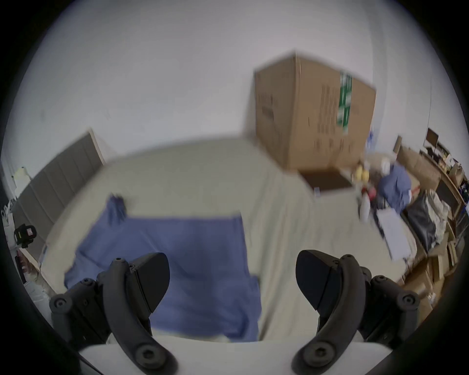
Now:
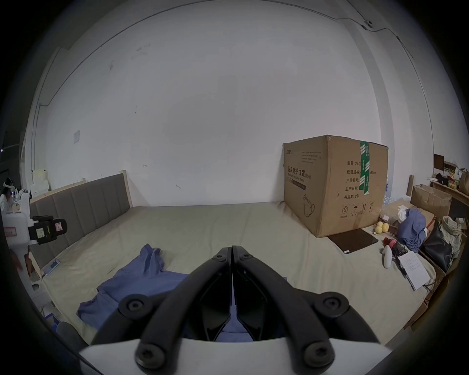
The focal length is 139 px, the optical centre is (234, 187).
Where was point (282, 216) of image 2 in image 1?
[250, 147]
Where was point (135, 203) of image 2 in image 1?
[106, 158]
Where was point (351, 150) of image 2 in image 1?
[327, 75]
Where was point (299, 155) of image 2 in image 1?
[268, 80]
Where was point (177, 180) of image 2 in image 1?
[141, 123]
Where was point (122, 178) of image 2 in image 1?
[90, 138]
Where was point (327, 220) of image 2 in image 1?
[296, 152]
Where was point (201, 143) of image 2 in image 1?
[160, 79]
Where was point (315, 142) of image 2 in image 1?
[283, 64]
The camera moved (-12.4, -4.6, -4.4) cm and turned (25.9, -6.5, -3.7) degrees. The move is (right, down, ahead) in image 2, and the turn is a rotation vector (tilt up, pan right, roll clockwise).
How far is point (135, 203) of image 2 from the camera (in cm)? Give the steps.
Match in image 1: (106, 158)
Lens distortion: too large to triangulate
Depth ≈ 120.5 cm
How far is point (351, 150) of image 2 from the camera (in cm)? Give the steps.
Match in image 1: (327, 75)
Lens distortion: too large to triangulate
Depth ≈ 48.9 cm
